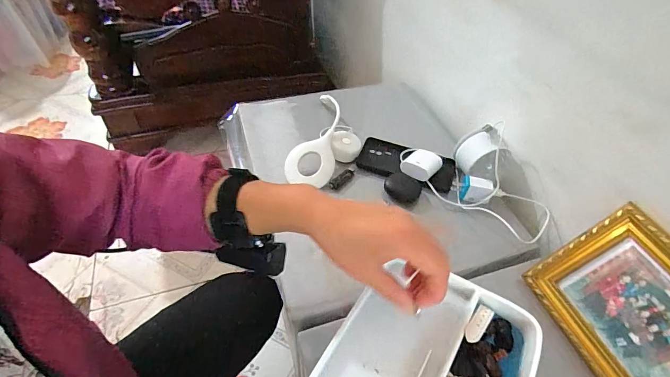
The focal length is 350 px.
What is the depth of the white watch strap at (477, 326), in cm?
32.7
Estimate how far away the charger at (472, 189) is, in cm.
57.5
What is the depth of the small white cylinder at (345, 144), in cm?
64.1
